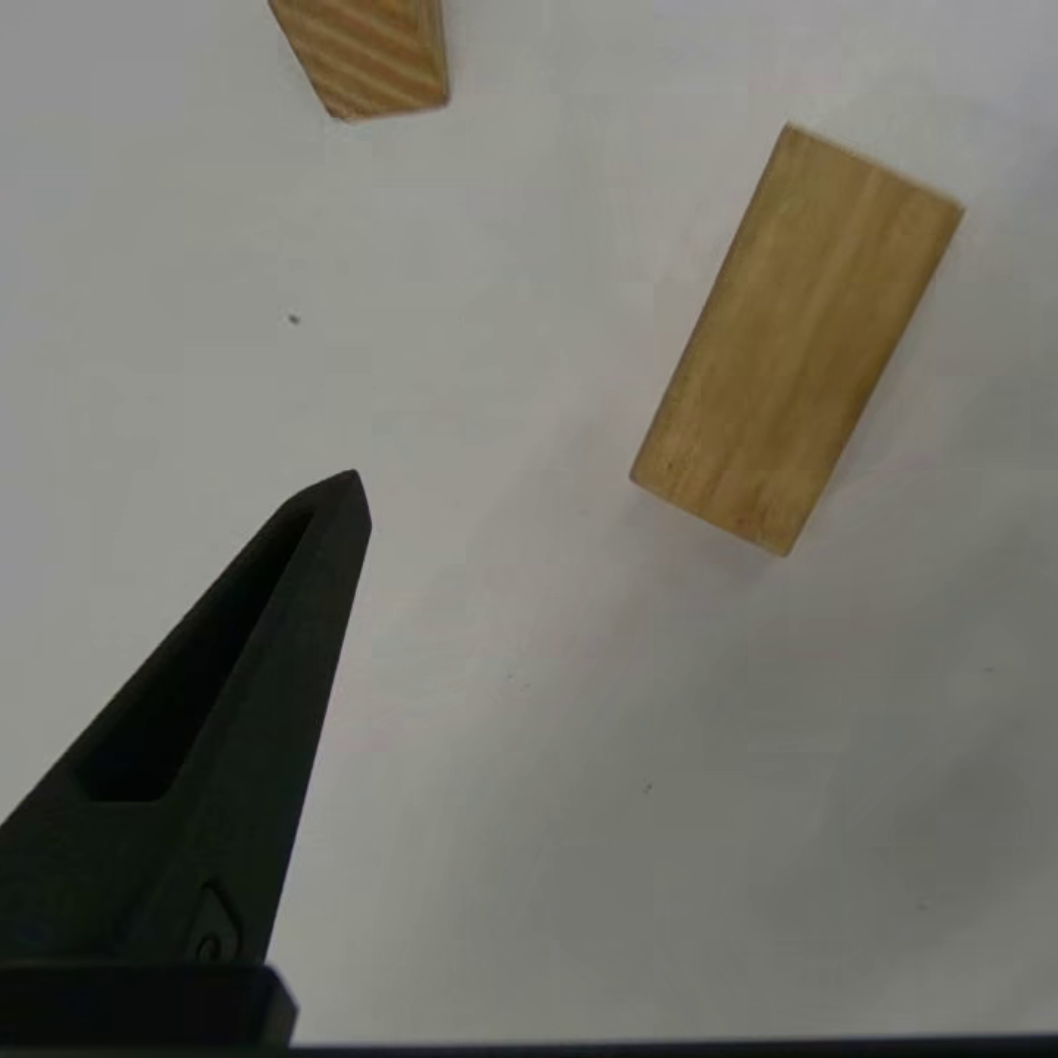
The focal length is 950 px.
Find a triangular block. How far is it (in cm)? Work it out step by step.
Position in the image: (360, 52)
Endpoints: (297, 60), (447, 60)
Apparent size = 447 - 297 = 150 px
True size: about 2.7 cm
Depth = focal length * true size / apparent size = 950 * 2.7 / 150 = 17.1 cm
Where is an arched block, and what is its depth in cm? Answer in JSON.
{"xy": [798, 338], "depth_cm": 14.5}
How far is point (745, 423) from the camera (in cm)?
15.0
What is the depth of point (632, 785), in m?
0.20
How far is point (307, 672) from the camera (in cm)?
9.8
